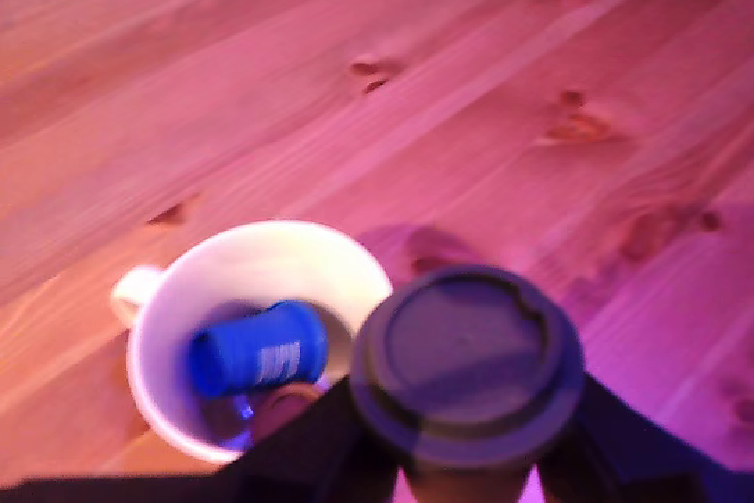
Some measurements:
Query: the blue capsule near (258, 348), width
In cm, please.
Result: 2.7 centimeters
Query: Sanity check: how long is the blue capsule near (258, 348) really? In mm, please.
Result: Roughly 49 millimeters at its longest.
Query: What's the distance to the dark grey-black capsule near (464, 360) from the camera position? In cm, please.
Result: Maybe 8.6 centimeters.
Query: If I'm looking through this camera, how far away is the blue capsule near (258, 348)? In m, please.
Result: 0.223 meters, roughly.
